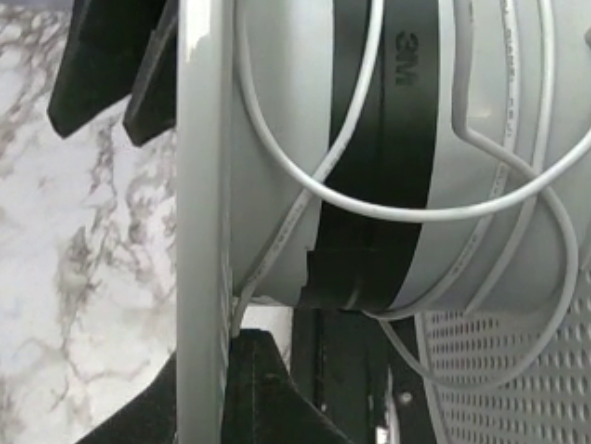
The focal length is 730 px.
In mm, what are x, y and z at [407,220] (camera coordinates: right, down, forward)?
(18, 0, 118)

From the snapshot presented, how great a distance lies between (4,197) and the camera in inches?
27.51

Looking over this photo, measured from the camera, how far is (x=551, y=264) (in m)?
0.123

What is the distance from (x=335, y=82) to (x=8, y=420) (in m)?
0.554

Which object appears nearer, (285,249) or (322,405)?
(285,249)

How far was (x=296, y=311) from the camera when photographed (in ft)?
2.232

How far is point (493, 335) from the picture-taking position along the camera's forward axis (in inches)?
6.14

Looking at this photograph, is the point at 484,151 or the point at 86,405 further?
the point at 86,405

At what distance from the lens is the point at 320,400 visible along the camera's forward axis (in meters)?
0.634

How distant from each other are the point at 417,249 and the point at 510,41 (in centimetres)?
3.6

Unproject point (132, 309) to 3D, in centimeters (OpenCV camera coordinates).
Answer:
(-14.8, 8.0, 65.4)

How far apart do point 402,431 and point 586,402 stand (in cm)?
53.3

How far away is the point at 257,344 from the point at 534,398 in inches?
2.15

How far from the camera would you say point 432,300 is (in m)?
0.131

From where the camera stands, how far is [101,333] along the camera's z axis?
2.086ft

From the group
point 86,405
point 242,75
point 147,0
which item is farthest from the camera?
point 86,405

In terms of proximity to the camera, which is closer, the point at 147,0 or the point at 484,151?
the point at 484,151

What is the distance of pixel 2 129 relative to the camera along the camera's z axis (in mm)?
746

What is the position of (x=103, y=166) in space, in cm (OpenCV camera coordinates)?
(-19.7, -5.7, 74.0)

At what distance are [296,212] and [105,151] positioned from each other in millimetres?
668

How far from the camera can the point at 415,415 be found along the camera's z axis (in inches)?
25.14

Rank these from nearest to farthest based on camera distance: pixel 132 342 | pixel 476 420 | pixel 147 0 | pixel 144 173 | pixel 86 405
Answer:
pixel 476 420, pixel 147 0, pixel 86 405, pixel 132 342, pixel 144 173

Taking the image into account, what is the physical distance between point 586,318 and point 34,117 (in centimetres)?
72.9
